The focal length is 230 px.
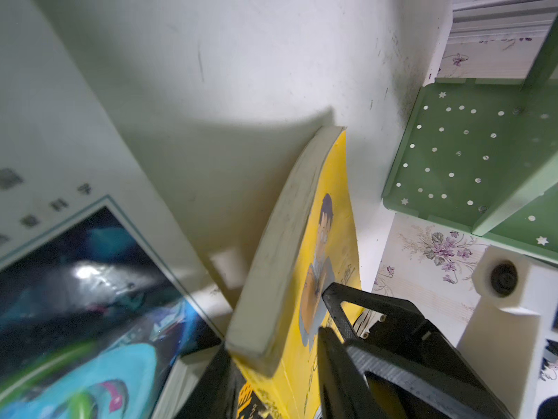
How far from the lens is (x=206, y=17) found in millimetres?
80

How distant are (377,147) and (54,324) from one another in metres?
0.292

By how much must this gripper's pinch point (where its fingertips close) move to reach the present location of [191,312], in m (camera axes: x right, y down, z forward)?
(-0.040, -0.007, 0.013)

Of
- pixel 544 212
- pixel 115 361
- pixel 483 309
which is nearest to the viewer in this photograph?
pixel 115 361

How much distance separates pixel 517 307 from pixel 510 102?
30.8cm

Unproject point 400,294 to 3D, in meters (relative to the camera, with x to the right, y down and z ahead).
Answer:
(0.300, 0.194, 0.576)

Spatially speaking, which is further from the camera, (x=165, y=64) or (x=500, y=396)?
(x=500, y=396)

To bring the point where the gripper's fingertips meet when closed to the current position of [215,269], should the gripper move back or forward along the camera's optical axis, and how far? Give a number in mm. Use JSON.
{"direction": "forward", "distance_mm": 29}

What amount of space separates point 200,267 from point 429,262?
0.583m

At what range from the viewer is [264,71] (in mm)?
105

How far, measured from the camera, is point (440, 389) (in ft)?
0.372

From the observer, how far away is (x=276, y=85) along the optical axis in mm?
113

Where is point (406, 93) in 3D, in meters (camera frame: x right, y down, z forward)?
(0.169, -0.144, 0.308)

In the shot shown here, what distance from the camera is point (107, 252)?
2.84 inches

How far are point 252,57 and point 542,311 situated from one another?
191 millimetres

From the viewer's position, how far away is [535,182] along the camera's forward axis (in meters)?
0.124

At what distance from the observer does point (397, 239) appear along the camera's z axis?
571 mm

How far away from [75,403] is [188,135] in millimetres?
95

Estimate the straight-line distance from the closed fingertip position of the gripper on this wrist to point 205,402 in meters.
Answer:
0.039

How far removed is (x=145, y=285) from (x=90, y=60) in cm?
6.6

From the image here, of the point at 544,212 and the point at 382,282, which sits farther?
the point at 382,282

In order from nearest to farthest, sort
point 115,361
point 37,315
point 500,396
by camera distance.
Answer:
point 37,315 → point 115,361 → point 500,396

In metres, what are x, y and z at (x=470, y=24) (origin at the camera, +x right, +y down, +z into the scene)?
(0.371, -0.333, 0.444)

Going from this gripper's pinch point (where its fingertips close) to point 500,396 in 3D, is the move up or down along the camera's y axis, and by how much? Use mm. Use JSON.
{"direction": "down", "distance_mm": 48}

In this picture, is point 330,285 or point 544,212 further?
point 544,212

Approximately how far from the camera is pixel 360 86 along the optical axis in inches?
7.44

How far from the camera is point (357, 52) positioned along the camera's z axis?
0.167 meters
